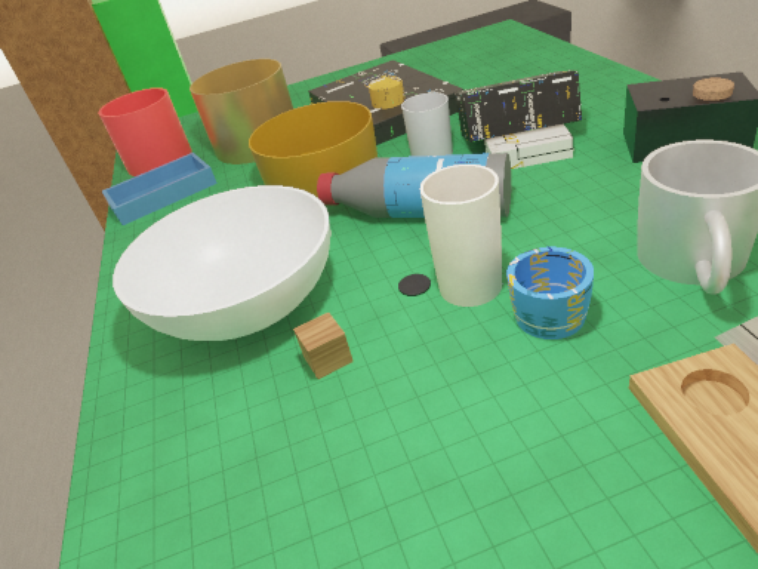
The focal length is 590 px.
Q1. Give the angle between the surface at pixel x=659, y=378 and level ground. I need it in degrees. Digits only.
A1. 0

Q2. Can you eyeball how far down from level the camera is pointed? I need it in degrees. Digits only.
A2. 38

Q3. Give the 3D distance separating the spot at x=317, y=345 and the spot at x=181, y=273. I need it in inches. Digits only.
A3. 7

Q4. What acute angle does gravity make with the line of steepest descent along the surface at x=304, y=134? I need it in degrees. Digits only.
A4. 3

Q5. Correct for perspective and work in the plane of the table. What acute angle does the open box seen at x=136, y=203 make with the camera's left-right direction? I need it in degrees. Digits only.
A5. 34

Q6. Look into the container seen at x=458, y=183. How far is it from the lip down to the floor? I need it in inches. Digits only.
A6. 3

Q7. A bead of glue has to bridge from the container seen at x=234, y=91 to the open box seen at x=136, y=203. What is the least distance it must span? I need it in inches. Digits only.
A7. 1

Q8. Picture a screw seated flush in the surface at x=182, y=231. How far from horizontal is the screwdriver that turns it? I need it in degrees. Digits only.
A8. 19

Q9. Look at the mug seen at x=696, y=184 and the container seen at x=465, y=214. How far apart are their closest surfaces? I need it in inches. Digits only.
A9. 4

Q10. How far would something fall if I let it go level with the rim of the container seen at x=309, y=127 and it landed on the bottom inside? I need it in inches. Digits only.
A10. 2

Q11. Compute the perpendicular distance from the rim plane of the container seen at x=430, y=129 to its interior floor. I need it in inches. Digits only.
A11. 2

